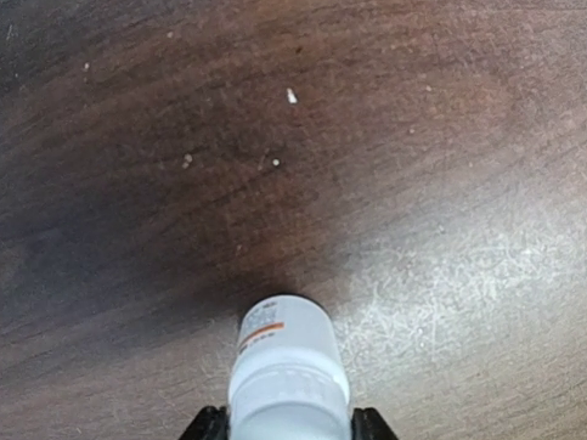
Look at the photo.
[request] From the camera, how far is the surface at (18, 382)?
(A) 224 mm
(B) 144 mm
[reply] B
[request] Tell me how far it is between the surface at (118, 439) and the surface at (18, 382).
(A) 77 mm
(B) 52 mm
[reply] B
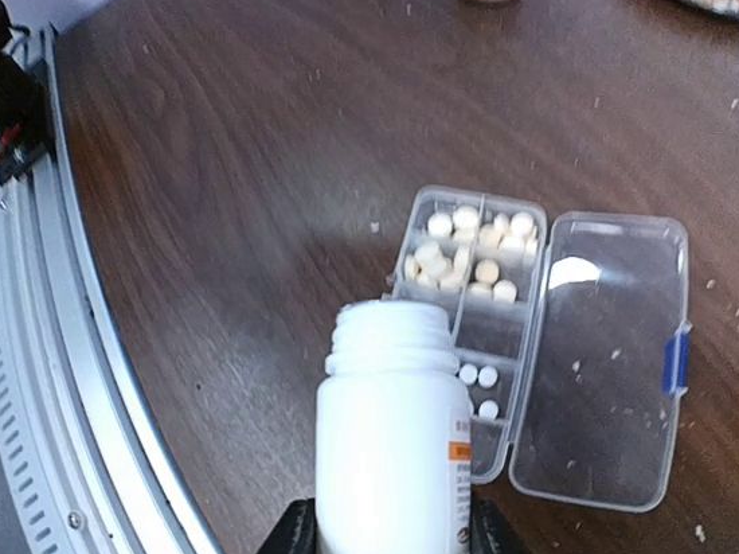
[request] From the camera, how far is the surface at (139, 538)?
(A) 188 mm
(B) 342 mm
[reply] A
[request] Tell me how far it is between the surface at (466, 235) and the surface at (454, 176).
(A) 20 mm
(B) 42 mm
[reply] B
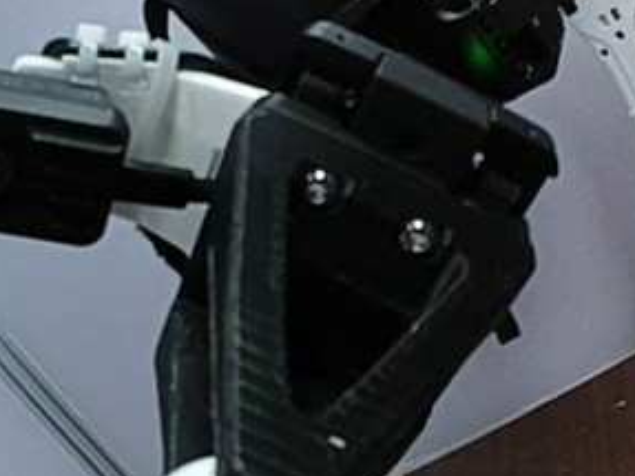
[request] From the camera, how far is the surface at (82, 58)?
(A) 170 mm
(B) 79 mm
[reply] A
[request] Tell me how far it is between the surface at (153, 224) and the surface at (82, 58).
(A) 66 mm
(B) 95 mm
(C) 46 mm
[reply] C
